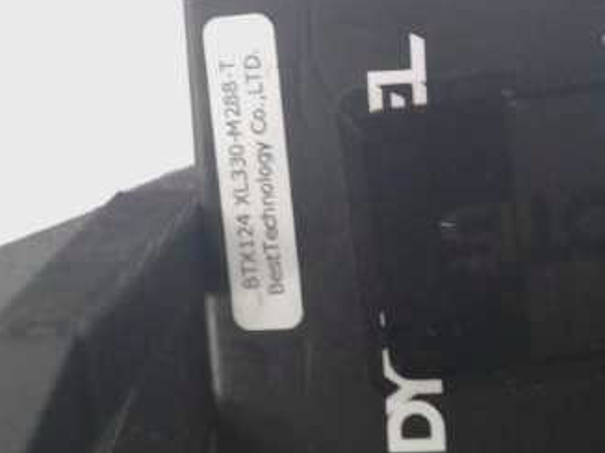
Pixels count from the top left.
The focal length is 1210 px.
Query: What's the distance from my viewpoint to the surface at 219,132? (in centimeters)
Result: about 13.4 centimetres
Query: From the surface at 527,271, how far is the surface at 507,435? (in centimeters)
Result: about 1.9 centimetres
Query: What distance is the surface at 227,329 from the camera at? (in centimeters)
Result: about 13.9 centimetres
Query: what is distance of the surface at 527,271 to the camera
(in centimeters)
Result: about 13.3 centimetres
